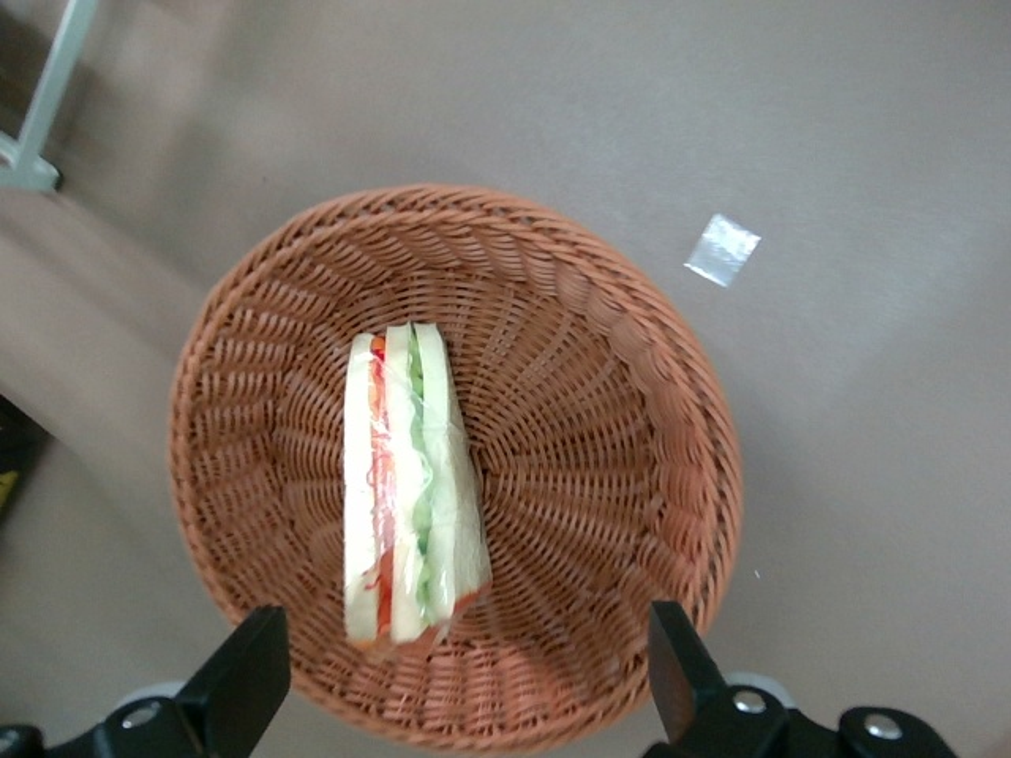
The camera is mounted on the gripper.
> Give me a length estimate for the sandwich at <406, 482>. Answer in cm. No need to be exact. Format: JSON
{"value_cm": 15}
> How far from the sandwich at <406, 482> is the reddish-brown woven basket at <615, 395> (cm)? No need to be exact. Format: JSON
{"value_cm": 12}
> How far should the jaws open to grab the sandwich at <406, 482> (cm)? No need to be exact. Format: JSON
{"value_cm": 6}
